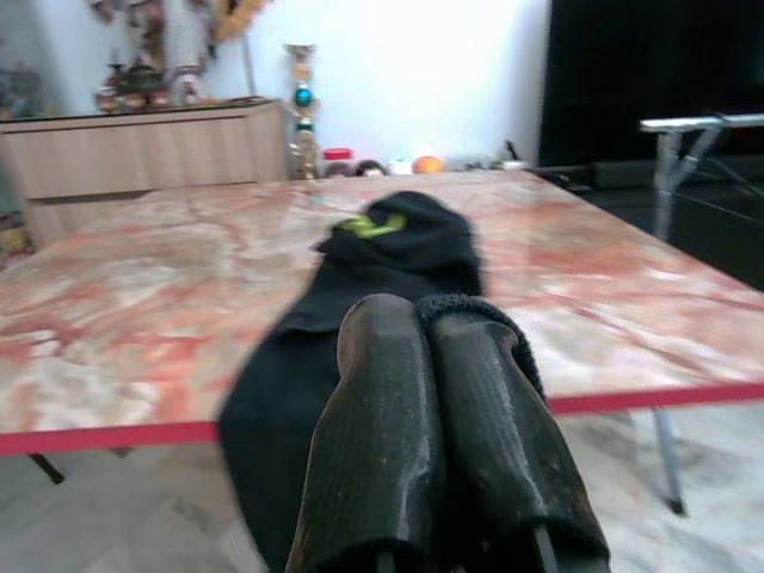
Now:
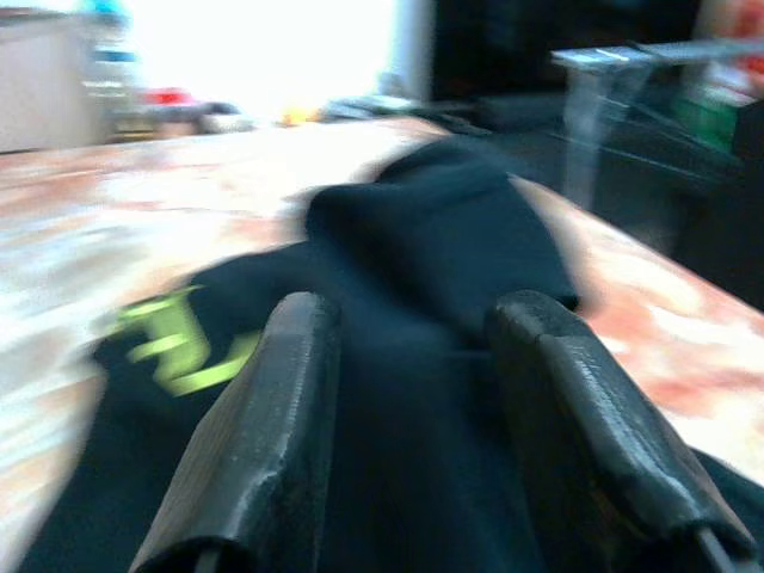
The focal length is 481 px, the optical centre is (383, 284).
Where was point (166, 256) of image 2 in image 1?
hidden
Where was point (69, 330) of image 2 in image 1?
[291, 255]
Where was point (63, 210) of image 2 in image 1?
[279, 211]
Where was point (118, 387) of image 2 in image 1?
[324, 256]
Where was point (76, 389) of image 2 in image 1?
[297, 273]
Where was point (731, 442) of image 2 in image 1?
[617, 309]
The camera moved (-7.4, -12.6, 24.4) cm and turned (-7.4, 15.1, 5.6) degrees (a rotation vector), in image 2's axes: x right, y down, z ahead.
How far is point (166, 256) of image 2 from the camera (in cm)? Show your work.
In image 1: hidden, so can't triangulate
Estimated depth ≈ 40.7 cm
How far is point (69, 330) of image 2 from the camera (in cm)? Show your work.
In image 1: (291, 255)
Lens distortion: small
Without the rotation = (291, 255) rotated by (7.4, -15.1, -5.6) degrees = (140, 203)
Disparity in y = 203 - 330 = -127 px
Pixels from centre = 203 - 284 = -81 px
Depth = (focal length × move down - pixels from centre × move ahead) / disparity = (481 × (-12.6) - (-81) × 24.4) / (-127) = (-6060.6 - (-1976.4)) / (-127) = -4084.2 / (-127) = 32.2 cm
